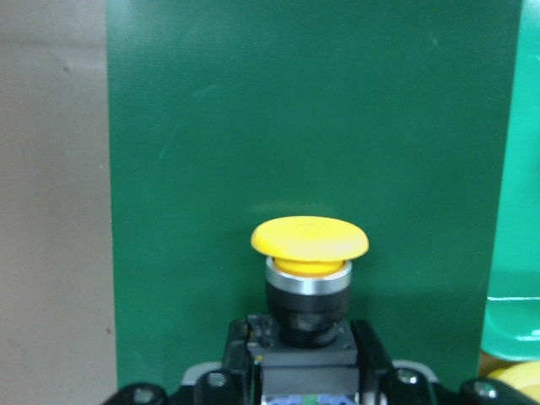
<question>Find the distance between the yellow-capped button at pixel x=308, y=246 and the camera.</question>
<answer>Somewhere near 124 millimetres.</answer>
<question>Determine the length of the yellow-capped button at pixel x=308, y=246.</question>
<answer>Probably 39 millimetres.</answer>
